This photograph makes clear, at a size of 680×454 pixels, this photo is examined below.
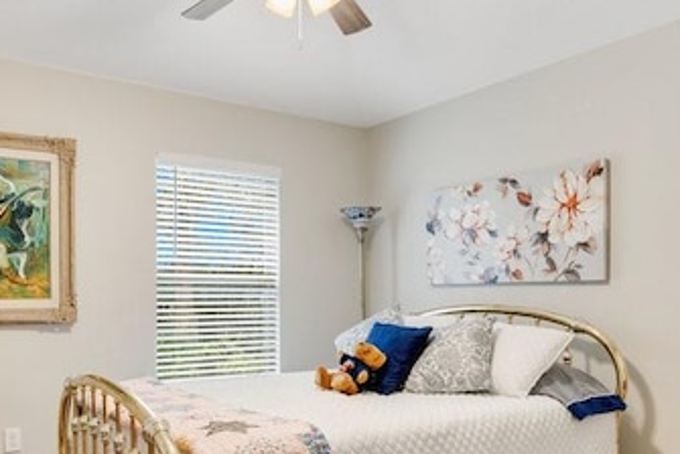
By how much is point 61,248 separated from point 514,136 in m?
2.72

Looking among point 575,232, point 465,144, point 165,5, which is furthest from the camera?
point 465,144

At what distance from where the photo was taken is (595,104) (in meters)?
3.55

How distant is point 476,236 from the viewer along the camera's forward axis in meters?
4.02

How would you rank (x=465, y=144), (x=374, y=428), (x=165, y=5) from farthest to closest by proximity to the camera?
1. (x=465, y=144)
2. (x=165, y=5)
3. (x=374, y=428)

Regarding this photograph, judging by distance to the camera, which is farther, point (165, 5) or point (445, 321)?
point (445, 321)

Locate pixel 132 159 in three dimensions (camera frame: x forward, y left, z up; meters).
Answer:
(3.85, 1.28, 0.41)

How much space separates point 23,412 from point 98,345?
55cm

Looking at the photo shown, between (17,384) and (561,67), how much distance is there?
11.4 feet

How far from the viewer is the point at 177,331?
3974 millimetres

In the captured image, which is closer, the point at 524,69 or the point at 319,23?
the point at 319,23

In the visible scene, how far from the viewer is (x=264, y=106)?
443cm

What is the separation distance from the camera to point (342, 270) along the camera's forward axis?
15.7 feet

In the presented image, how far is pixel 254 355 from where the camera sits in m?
4.31

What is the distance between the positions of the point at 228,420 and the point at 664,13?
272cm

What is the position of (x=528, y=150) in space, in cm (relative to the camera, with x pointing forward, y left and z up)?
(384, -108, 42)

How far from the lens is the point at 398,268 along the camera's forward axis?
4587 millimetres

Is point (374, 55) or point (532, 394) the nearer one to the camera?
point (532, 394)

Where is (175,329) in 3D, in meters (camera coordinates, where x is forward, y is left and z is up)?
(3.97, 1.07, -0.67)

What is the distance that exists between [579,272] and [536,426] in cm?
107

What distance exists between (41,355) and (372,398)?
6.29 feet

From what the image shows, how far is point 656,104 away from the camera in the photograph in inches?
130

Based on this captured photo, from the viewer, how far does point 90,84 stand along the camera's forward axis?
3736mm
